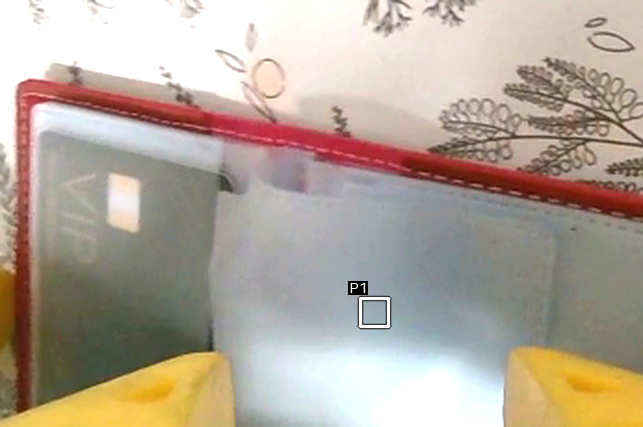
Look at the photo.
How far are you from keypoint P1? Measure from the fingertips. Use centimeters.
2.2 cm
